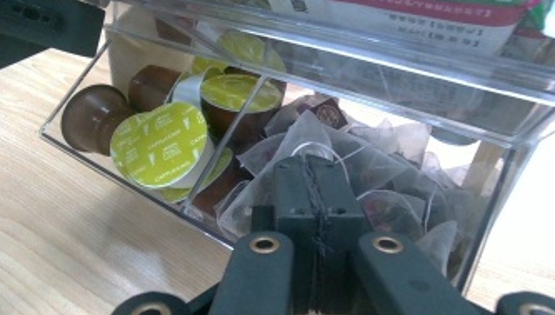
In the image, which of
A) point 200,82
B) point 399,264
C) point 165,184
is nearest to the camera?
point 399,264

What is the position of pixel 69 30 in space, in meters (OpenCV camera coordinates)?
(-0.092, -0.056, 0.159)

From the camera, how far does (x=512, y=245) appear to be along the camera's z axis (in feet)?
0.827

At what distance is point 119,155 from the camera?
0.705 ft

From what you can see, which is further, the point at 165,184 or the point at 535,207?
the point at 535,207

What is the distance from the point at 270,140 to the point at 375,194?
69mm

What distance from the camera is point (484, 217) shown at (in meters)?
0.144

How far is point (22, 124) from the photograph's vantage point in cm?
38.4

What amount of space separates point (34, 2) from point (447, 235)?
0.203 meters

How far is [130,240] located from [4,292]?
8.4cm

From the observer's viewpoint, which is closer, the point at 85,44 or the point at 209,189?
the point at 85,44

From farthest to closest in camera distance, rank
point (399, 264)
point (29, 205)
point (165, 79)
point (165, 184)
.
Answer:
point (29, 205)
point (165, 79)
point (165, 184)
point (399, 264)

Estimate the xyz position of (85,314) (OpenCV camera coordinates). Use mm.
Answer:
(-120, 98, 222)

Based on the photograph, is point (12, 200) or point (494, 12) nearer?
point (494, 12)

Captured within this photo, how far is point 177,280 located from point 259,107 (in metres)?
0.127

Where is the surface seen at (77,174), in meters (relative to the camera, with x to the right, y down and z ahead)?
(-0.179, 0.015, 0.320)

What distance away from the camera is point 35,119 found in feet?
1.280

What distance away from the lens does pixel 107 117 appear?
0.797 feet

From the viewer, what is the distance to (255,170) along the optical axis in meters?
0.214

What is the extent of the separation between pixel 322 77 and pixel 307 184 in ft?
0.285

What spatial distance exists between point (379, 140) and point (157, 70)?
0.552 feet

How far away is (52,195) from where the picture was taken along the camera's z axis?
0.301 meters

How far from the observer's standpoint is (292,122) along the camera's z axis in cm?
22.7
